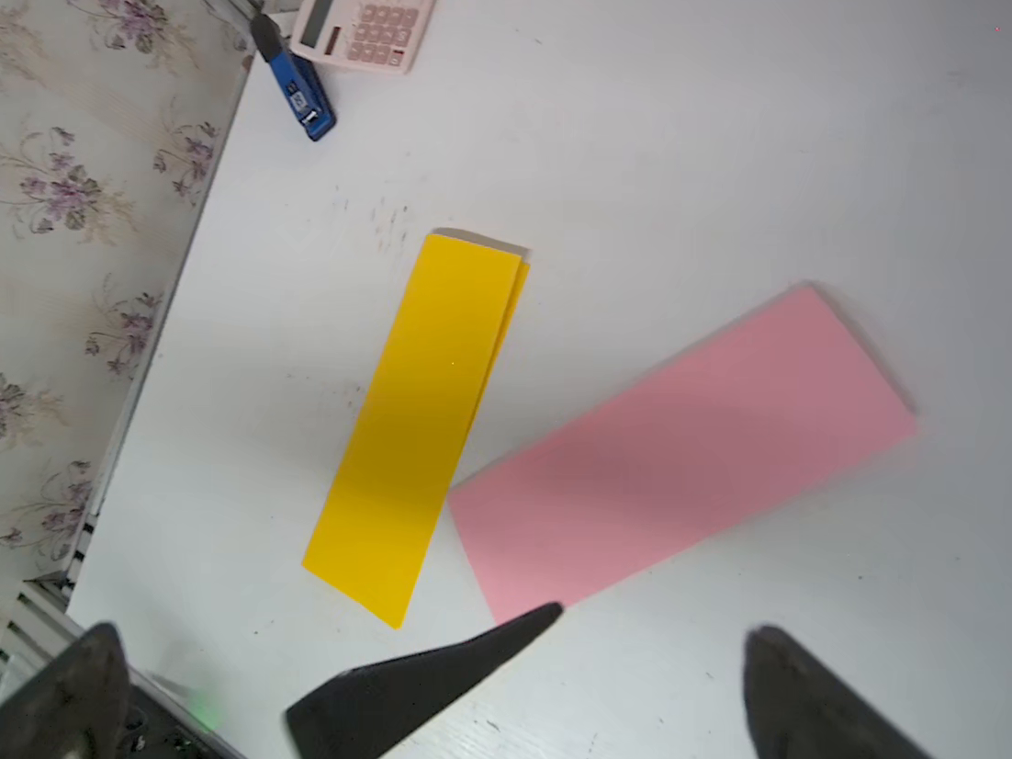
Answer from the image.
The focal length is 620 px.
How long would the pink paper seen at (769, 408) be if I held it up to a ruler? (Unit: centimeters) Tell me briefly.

Around 30.2 centimetres long.

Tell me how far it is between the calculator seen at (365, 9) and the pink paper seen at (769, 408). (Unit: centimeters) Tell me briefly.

54.0 centimetres or so.

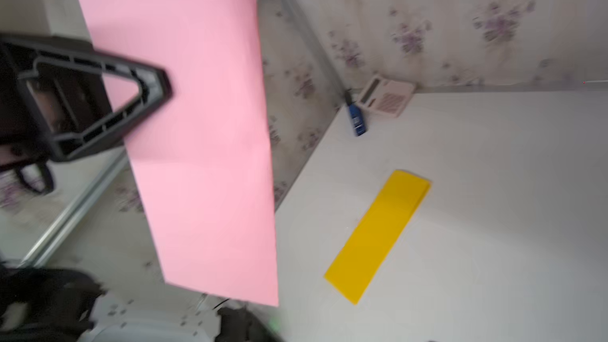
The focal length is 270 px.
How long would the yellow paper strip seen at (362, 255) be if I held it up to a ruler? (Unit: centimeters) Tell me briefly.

Around 29.9 centimetres long.

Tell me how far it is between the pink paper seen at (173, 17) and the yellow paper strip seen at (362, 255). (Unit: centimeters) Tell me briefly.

51.4 centimetres or so.

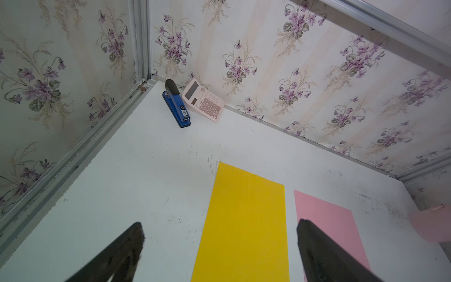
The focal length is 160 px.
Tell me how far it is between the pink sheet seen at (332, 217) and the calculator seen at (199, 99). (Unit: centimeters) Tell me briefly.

54.6 centimetres or so.

